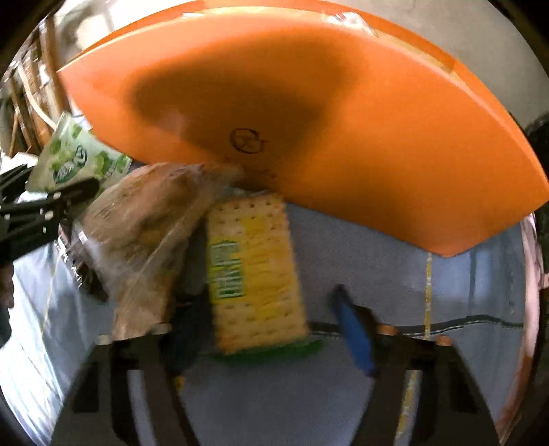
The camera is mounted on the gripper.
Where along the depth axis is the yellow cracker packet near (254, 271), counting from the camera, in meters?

The camera is 0.11 m from the yellow cracker packet near (254, 271).

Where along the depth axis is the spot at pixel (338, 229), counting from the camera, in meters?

The camera is 0.14 m from the spot at pixel (338, 229).

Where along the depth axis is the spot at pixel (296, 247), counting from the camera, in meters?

The camera is 0.14 m from the spot at pixel (296, 247).

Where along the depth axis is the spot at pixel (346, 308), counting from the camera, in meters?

The camera is 0.10 m from the spot at pixel (346, 308).

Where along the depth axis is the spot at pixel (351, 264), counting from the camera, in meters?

The camera is 0.14 m from the spot at pixel (351, 264).

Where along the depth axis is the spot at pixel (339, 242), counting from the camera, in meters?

The camera is 0.14 m from the spot at pixel (339, 242).

